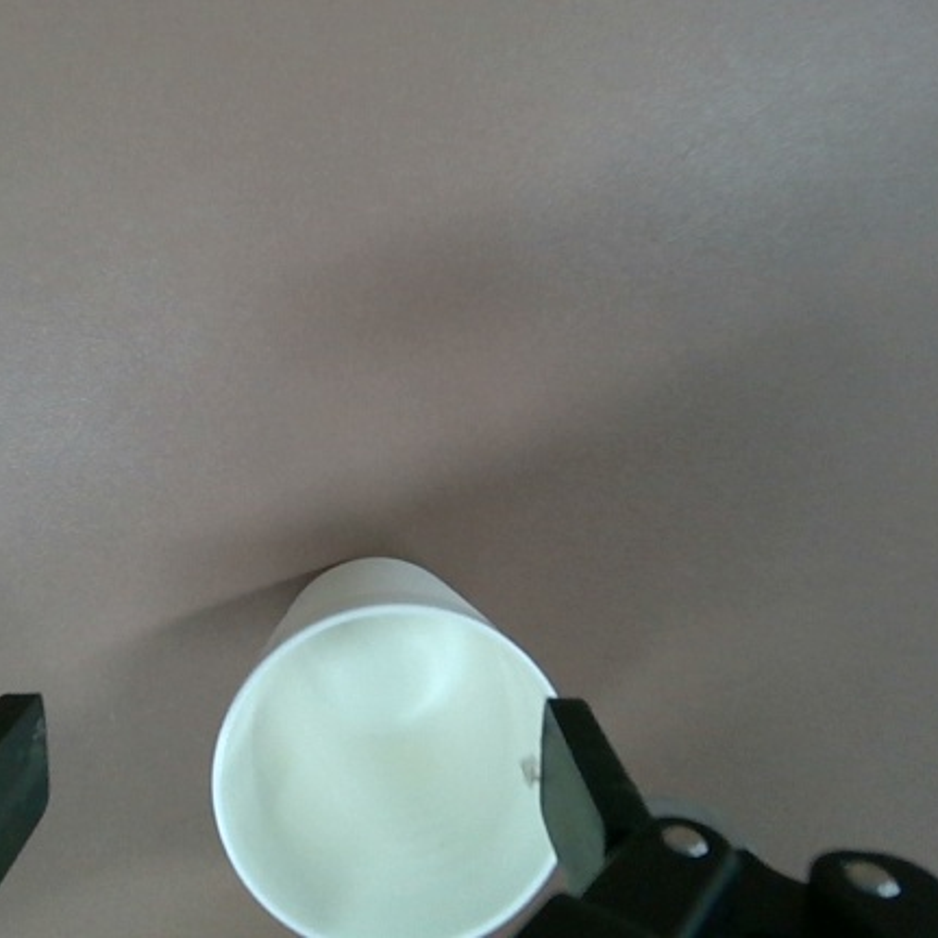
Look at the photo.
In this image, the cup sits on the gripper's right.
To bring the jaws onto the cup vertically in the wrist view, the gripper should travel 1.6 in down.
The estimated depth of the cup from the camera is 9.7 in.
